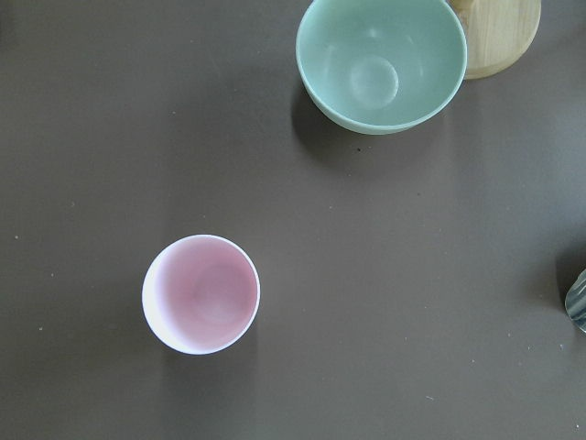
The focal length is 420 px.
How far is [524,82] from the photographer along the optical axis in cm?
38.8

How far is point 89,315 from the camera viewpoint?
13.89 inches

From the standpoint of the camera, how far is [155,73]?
1.274 feet

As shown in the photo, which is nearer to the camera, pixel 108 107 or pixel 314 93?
pixel 314 93

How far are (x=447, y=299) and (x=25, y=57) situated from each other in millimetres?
437

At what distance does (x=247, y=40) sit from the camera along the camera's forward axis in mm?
394

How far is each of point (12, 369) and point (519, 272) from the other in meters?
0.430

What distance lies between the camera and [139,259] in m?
0.361

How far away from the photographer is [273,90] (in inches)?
15.19

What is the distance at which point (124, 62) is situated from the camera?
0.390 m

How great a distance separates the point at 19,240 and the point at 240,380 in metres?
0.224

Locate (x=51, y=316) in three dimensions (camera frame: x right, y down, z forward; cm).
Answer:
(-20.2, 8.2, 35.2)

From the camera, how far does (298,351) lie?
349mm

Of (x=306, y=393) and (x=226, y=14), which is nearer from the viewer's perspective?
(x=306, y=393)

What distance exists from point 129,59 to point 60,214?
6.05 inches

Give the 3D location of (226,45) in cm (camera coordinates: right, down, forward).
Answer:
(-6.3, -16.1, 39.3)

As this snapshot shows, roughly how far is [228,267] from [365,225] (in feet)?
0.403

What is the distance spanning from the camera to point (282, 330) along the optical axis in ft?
1.153

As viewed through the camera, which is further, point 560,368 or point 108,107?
point 108,107

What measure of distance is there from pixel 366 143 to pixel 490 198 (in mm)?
118

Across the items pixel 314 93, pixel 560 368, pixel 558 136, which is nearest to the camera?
pixel 314 93

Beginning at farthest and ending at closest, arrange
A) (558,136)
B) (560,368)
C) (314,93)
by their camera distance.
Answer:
(558,136) → (560,368) → (314,93)

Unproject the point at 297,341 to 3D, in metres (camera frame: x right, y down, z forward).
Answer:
(0.002, 0.101, 0.350)
